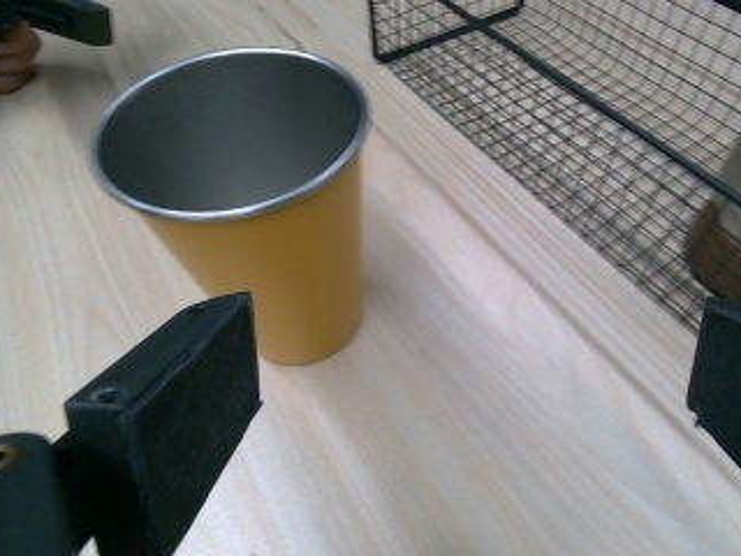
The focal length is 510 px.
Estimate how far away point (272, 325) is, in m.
0.20
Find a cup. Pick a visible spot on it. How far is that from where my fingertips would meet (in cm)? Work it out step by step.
Where the fingertips would meet: pixel (463, 307), depth ≈ 11.2 cm
Cup: pixel (230, 135), depth ≈ 20.0 cm
Ahead = object depth - fingertip depth = 20.0 - 11.2 = 8.8 cm
Right of the fingertips ≈ -8.6 cm
Down from the fingertips ≈ -6.3 cm
Straight-line distance = sqrt(ahead^2 + right^2 + down^2) = sqrt(8.8^2 + (-8.6)^2 + (-6.3)^2) = 13.8 cm
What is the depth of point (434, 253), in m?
0.27
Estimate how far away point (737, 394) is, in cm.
7.8
